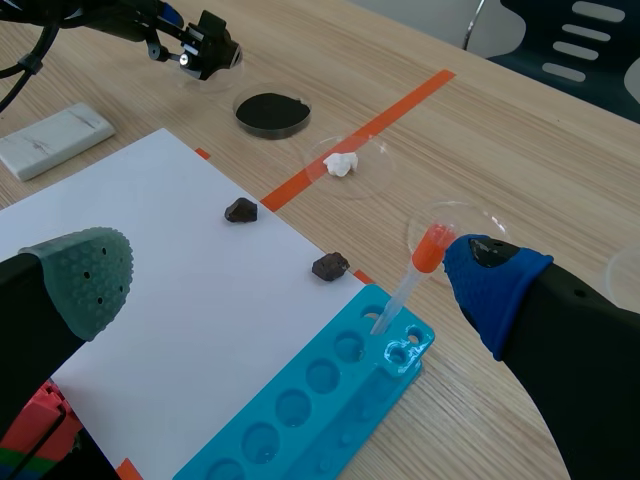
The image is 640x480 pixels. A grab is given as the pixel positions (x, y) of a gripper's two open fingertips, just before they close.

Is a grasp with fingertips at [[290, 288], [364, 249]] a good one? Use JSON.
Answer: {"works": true}

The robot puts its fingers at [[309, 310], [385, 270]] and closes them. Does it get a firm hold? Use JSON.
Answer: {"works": false, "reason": "misses"}

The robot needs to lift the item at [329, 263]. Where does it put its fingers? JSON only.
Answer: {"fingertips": [[323, 252], [339, 291]]}

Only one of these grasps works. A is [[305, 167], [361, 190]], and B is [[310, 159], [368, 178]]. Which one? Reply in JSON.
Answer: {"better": "B", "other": "slips"}

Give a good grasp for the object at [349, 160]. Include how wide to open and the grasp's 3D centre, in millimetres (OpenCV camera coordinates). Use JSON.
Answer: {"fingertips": [[323, 152], [357, 181]], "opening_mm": 53, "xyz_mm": [14, -72, 395]}

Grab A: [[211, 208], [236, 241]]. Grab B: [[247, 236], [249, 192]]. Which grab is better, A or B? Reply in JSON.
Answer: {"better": "B", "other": "slips"}

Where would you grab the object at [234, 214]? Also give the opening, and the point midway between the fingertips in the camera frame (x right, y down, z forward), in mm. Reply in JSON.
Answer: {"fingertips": [[236, 239], [247, 191]], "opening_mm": 56, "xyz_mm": [-76, -21, 355]}

